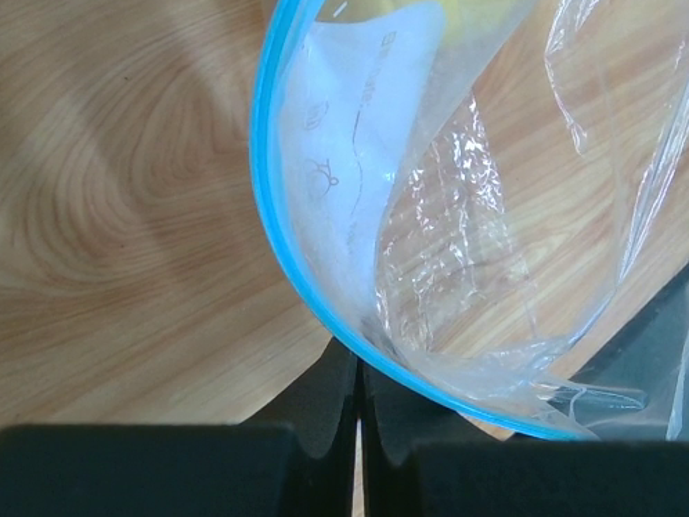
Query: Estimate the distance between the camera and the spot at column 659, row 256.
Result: 280 millimetres.
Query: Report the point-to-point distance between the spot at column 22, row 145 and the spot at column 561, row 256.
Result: 201 millimetres.
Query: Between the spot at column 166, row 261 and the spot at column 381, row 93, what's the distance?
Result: 82 millimetres.
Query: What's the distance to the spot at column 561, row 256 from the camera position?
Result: 232 millimetres.
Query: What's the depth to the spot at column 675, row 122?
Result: 262 millimetres.
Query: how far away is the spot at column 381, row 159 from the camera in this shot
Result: 174 millimetres.
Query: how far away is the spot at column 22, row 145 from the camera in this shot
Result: 119 millimetres.
